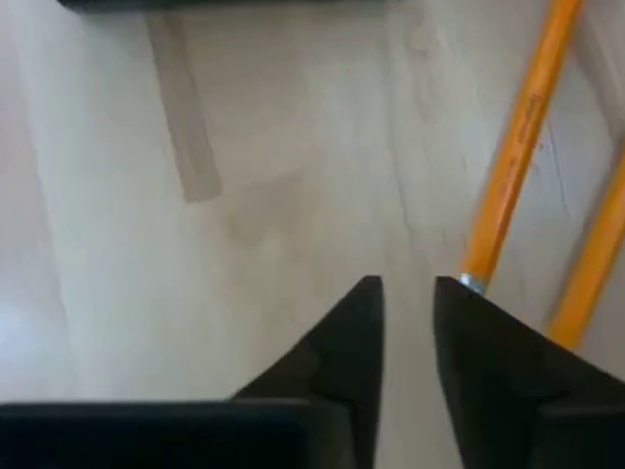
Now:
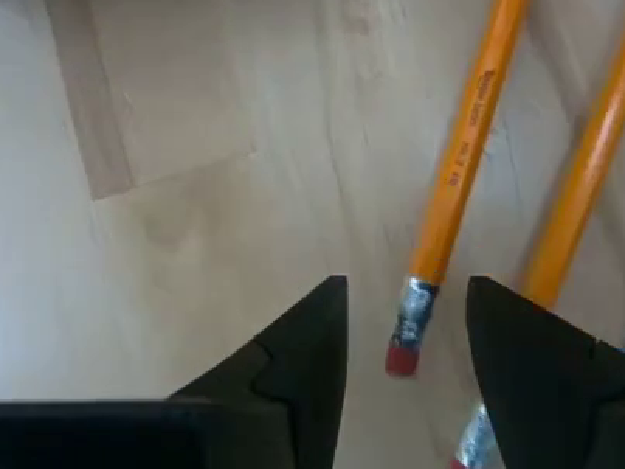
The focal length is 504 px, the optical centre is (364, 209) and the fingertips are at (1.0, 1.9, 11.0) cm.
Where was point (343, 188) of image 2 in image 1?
[404, 198]
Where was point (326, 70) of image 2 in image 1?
[390, 93]
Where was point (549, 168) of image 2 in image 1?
[594, 181]
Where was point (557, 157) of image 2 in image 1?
[601, 171]
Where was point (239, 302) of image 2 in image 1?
[311, 297]
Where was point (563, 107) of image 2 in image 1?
[607, 127]
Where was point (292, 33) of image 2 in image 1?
[360, 60]
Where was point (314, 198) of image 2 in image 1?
[377, 206]
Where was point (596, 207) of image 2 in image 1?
out of view
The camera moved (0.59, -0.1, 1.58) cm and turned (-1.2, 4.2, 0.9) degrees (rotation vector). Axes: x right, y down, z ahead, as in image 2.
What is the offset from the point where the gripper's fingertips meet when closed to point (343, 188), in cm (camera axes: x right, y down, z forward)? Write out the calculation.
Same point in image 1: (404, 198)
Lens distortion: small
Corrected for the turn = (404, 198) rotated by (1.2, -4.2, -0.9) degrees = (367, 187)
Disparity in x = 367 - 343 = 24 px
Pixels from centre = 367 - 364 = 3 px
Depth = (focal length * move right - pixels from centre * move ahead) / disparity = (504 * 0.59 - 3 * 1.58) / 24 = (297.36 - 4.74) / 24 = 292.62 / 24 = 12.2 cm
Right of the camera = (x - centre x) * depth / focal length = (343 - 364) * 12.2 / 504 = -0.5 cm
Down from the camera = (y - centre y) * depth / focal length = (188 - 209) * 12.2 / 504 = -0.5 cm
From the fingertips = (right, down, depth) - fingertips = (-0.5, -0.5, 12.2) - (1.0, 1.9, 11.0) = (-1.5, -2.4, 1.2) cm
Would closing now pinch that exact spot? no
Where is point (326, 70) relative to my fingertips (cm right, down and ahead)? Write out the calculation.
Same point in image 1: (390, 93)
Lens distortion: small
Corrected for the turn = (390, 93) rotated by (1.2, -4.2, -0.9) degrees = (351, 82)
Disparity in x = 351 - 326 = 25 px
Pixels from centre = 351 - 364 = -13 px
Depth = (focal length * move right - pixels from centre * move ahead) / disparity = (504 * 0.59 - (-13) * 1.58) / 25 = (297.36 - (-20.54)) / 25 = 317.9 / 25 = 12.7 cm
Right of the camera = (x - centre x) * depth / focal length = (326 - 364) * 12.7 / 504 = -1.0 cm
Down from the camera = (y - centre y) * depth / focal length = (70 - 209) * 12.7 / 504 = -3.5 cm
From the fingertips = (right, down, depth) - fingertips = (-1.0, -3.5, 12.7) - (1.0, 1.9, 11.0) = (-2.0, -5.4, 1.7) cm
Would closing now pinch that exact spot? no
